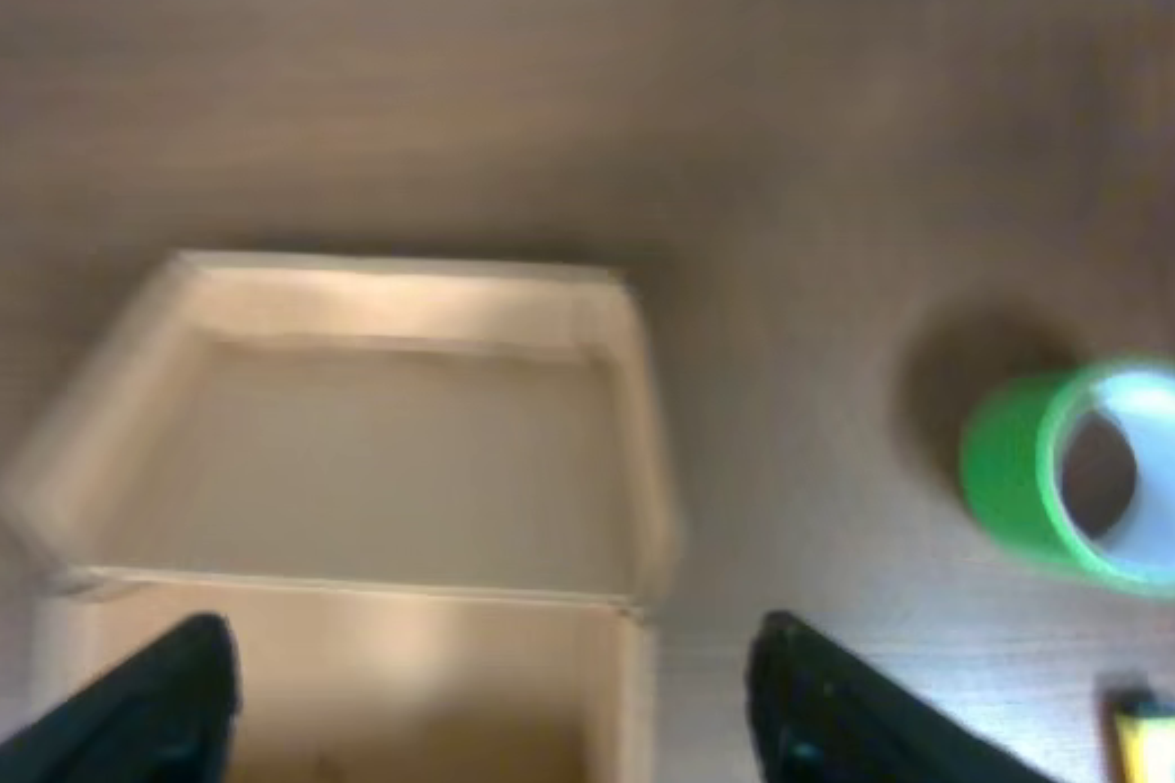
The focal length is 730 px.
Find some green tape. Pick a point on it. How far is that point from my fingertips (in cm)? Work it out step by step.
Where the fingertips would meet: at (495, 647), depth ≈ 9.5 cm
Green tape: at (1158, 556), depth ≈ 31.9 cm
Forward = object depth - fingertip depth = 31.9 - 9.5 = 22.4 cm
Right of the fingertips ≈ 29.0 cm
Down from the fingertips ≈ 4.0 cm
Total distance = √(forward² + right² + down²) = √(22.4² + 29.0² + 4.0²) = 36.9 cm
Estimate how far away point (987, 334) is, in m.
0.36
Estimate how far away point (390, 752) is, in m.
0.34
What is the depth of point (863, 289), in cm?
36.1
